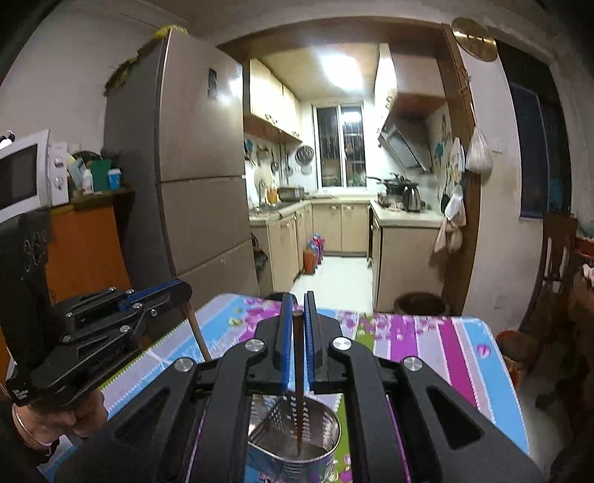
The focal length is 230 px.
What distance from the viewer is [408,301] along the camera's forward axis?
142.7 cm

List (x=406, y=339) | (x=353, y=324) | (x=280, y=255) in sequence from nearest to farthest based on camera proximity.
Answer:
1. (x=406, y=339)
2. (x=353, y=324)
3. (x=280, y=255)

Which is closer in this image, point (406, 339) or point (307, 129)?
point (406, 339)

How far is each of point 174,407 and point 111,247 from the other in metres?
0.972

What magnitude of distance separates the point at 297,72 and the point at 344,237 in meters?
2.171

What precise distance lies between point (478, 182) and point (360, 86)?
2281 mm

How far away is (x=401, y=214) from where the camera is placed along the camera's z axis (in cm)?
157.6

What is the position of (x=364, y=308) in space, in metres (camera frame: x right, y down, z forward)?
(0.559, 0.534, 1.835)

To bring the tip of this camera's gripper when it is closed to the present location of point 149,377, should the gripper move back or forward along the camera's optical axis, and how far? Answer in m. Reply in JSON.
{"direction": "forward", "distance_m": 0.205}

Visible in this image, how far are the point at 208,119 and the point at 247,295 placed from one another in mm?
938

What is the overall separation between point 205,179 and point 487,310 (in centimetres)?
182.8

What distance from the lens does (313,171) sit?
328.5 cm

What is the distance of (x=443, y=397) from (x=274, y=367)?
56mm

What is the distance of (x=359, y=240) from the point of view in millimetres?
2951

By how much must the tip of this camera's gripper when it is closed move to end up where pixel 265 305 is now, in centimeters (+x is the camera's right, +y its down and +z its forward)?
(-9.4, 13.0, 49.0)

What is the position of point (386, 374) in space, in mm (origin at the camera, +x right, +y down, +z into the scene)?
(30, 44, 65)

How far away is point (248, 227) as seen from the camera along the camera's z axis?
123.4cm

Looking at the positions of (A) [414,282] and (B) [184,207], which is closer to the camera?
(B) [184,207]

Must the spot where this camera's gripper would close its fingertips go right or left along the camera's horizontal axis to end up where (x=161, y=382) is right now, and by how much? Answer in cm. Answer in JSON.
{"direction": "left", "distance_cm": 4.3}

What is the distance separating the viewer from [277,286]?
1.879 m

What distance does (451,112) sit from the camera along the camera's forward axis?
104.0 cm

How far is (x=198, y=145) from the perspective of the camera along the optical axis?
2.681 ft

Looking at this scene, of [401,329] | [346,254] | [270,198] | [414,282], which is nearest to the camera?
[401,329]

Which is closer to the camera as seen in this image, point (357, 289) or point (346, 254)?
point (357, 289)

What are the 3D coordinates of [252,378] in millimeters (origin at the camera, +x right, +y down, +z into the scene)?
(-15, 43, 64)

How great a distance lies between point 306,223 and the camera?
2.755 meters

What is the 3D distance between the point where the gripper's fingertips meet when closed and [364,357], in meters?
0.065
